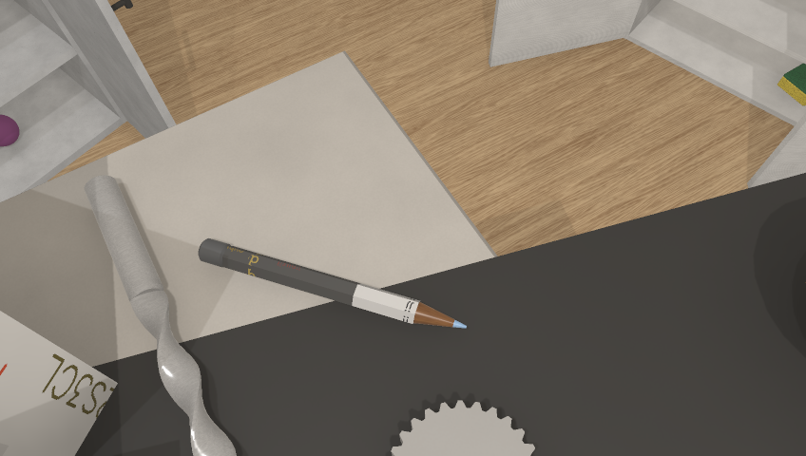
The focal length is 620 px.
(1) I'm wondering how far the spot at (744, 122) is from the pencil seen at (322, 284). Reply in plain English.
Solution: Straight-line distance, the pencil seen at (322, 284) to the spot at (744, 122): 135 cm.
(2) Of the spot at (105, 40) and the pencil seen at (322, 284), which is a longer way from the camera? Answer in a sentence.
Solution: When the spot at (105, 40) and the pencil seen at (322, 284) are compared by camera distance, the farther is the spot at (105, 40).
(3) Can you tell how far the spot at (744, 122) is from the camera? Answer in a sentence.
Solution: The distance between the lens and the spot at (744, 122) is 132 cm.
